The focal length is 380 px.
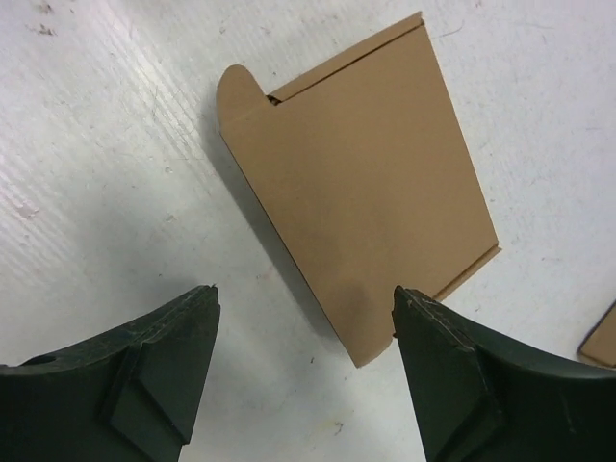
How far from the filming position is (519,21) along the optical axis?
0.750 ft

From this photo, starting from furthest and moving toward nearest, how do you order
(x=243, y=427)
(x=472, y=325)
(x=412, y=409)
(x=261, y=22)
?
(x=412, y=409) > (x=243, y=427) > (x=261, y=22) > (x=472, y=325)

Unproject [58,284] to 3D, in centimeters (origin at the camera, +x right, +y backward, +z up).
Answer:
(-9.9, -14.9, -2.2)

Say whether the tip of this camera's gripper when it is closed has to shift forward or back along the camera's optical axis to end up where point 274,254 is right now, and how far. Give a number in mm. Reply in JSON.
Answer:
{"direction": "forward", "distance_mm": 36}

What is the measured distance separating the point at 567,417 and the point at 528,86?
0.247 metres

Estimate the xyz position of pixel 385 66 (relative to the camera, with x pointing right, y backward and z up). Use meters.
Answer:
(0.035, -0.165, 0.071)

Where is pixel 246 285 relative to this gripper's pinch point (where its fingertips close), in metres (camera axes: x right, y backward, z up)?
(-0.025, -0.032, -0.008)

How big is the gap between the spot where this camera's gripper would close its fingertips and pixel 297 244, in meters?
0.016

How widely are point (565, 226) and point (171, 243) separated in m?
0.271

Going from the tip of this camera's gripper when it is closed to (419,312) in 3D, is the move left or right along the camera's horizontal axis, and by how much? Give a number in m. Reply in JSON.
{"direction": "right", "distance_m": 0.037}

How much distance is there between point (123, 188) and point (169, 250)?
1.26 inches

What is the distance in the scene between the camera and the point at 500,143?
0.236m

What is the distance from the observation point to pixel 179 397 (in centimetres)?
10.5

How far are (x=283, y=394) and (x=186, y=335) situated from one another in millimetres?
106

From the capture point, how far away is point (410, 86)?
17.1cm

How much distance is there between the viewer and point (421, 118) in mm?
176

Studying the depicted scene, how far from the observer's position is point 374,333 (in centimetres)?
18.4

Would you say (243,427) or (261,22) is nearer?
(261,22)

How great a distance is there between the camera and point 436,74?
17.6 cm

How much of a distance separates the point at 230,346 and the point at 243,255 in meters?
0.045

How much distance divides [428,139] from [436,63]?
35 mm

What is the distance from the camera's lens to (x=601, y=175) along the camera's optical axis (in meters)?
0.283

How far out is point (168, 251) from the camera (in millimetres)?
165

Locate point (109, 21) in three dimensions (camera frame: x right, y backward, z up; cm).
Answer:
(-7.6, -14.4, 8.0)

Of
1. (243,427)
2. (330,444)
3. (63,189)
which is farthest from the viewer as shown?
(330,444)

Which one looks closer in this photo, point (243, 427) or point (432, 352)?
point (432, 352)

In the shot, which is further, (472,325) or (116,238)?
(116,238)
